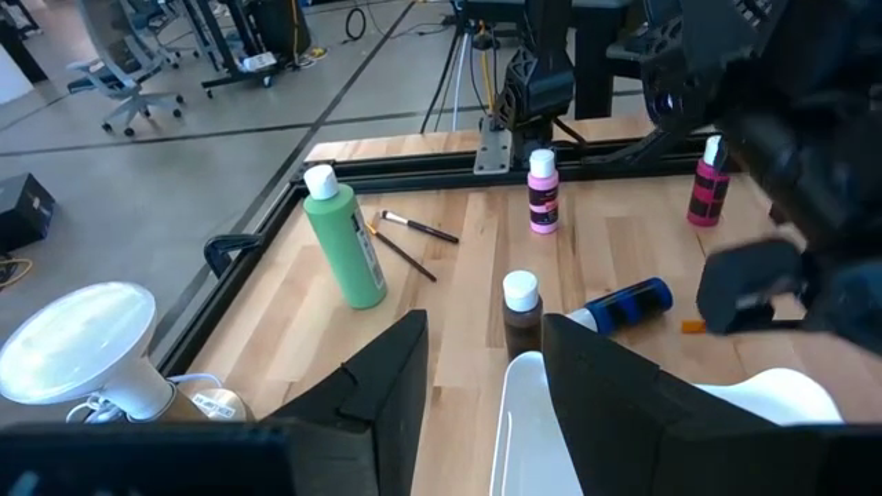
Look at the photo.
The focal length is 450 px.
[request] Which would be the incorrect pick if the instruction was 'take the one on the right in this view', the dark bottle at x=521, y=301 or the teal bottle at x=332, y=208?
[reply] The teal bottle
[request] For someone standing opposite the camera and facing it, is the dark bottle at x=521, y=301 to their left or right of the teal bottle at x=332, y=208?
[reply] Left
